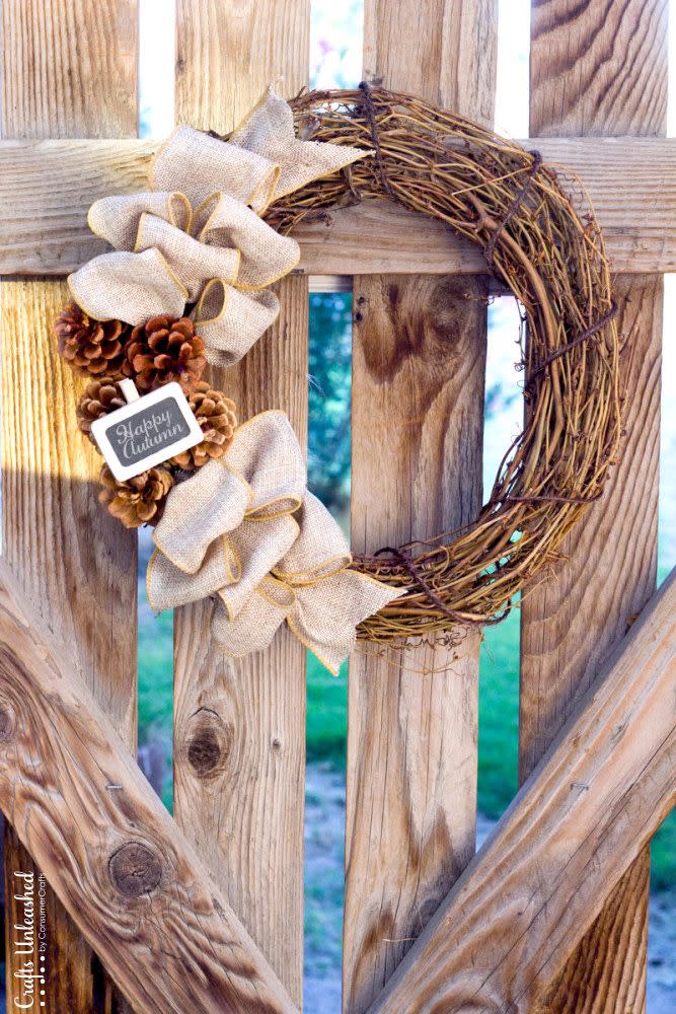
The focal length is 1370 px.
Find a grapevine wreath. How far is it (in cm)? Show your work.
Pixel: (258, 461)
Edge pixels: (319, 656), (344, 92)
Size in the image = √((344 − 319)² + (656 − 92)²) = 565 px
Physical size ≈ 47.2 cm
Distance from the camera = focal length × physical size / size in the image = 1370 × 47.2 / 565 = 114.4 cm
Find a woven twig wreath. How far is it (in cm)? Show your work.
Pixel: (550, 353)
Edge pixels: (449, 114), (506, 612)
Size in the image = √((506 − 449)² + (612 − 114)²) = 501 px
Physical size ≈ 42.6 cm
Distance from the camera = focal length × physical size / size in the image = 1370 × 42.6 / 501 = 116.5 cm
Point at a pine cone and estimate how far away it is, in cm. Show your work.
Pixel: (211, 426)
Edge pixels: (198, 467), (218, 390)
Size in the image = √((218 − 198)² + (467 − 390)²) = 80 px
Physical size ≈ 6.5 cm
Distance from the camera = focal length × physical size / size in the image = 1370 × 6.5 / 80 = 111.3 cm
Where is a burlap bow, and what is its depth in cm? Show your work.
Pixel: (206, 231)
Edge pixels: (121, 318), (295, 136)
Size in the image = √((295 − 121)² + (318 − 136)²) = 252 px
Physical size ≈ 20.6 cm
Distance from the camera = focal length × physical size / size in the image = 1370 × 20.6 / 252 = 112.0 cm
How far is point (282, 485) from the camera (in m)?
1.133
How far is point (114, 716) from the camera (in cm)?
127.2
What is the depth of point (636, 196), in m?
1.217
